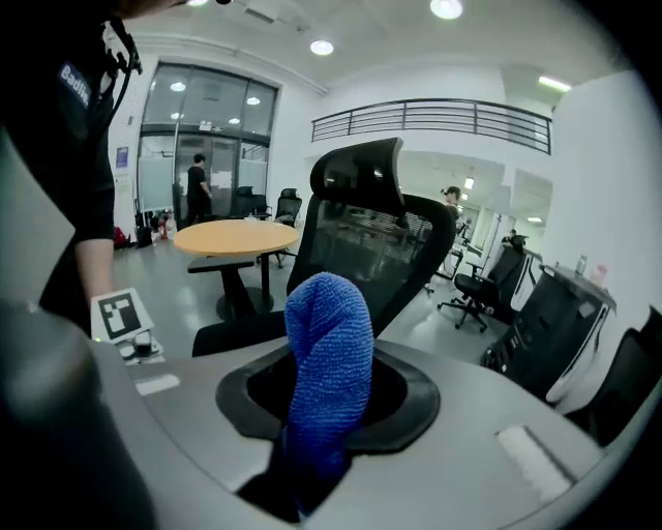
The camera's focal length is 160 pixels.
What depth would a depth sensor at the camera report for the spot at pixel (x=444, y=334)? 1.34 meters
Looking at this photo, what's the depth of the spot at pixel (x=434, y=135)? 2.22 meters
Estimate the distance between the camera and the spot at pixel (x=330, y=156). 0.42 meters
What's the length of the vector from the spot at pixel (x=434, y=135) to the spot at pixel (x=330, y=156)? 3.43 meters
